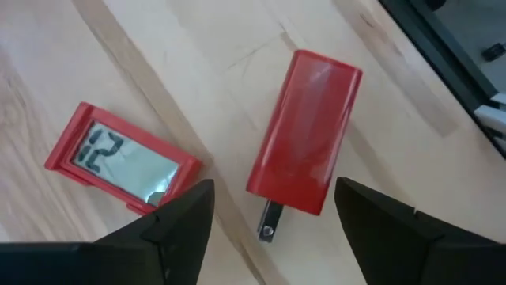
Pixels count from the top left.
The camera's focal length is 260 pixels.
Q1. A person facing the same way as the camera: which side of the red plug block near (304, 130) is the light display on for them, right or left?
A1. Left

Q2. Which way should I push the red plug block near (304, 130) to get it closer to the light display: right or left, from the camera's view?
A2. Left

